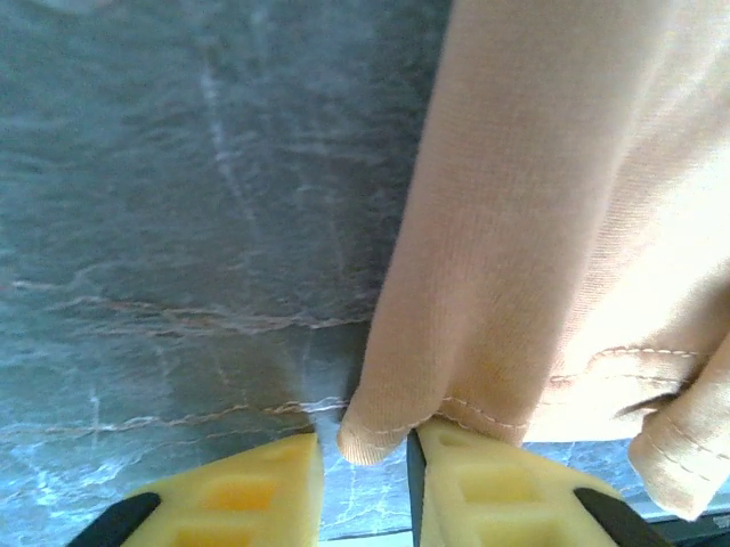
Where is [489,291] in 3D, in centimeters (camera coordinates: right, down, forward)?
(1.9, 0.2, 6.7)

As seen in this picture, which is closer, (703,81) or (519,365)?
(703,81)

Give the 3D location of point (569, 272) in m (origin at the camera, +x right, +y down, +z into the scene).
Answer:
(0.031, 0.000, 0.066)

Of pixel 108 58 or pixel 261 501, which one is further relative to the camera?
pixel 261 501

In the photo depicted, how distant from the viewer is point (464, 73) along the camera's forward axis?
48mm

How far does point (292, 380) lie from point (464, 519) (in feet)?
0.116

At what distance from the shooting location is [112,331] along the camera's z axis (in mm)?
61

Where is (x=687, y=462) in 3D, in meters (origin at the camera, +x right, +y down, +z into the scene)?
(0.075, 0.043, 0.102)

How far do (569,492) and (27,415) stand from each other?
81mm

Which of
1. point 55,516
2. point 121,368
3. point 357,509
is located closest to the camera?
point 121,368

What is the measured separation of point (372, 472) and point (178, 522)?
64 mm

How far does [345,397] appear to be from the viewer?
3.41 inches

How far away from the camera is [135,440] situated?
79 millimetres

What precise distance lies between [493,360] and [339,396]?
30 mm

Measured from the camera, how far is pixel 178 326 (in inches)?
2.50

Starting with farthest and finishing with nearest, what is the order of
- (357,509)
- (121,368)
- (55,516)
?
(357,509), (55,516), (121,368)

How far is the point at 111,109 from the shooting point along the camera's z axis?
1.69 inches

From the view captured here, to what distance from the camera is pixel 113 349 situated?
0.208 feet

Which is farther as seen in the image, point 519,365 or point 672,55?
point 519,365

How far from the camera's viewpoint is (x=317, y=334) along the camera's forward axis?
0.236 feet

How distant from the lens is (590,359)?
0.093 meters

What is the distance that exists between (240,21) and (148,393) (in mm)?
57
